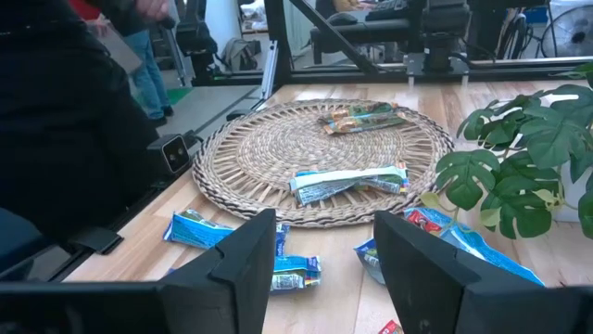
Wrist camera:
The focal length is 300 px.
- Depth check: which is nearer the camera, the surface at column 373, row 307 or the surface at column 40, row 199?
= surface at column 373, row 307
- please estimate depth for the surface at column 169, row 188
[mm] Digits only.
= 412
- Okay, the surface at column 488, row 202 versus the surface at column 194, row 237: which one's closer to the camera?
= surface at column 488, row 202
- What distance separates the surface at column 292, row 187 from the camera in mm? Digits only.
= 347
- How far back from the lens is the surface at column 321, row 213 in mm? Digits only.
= 328
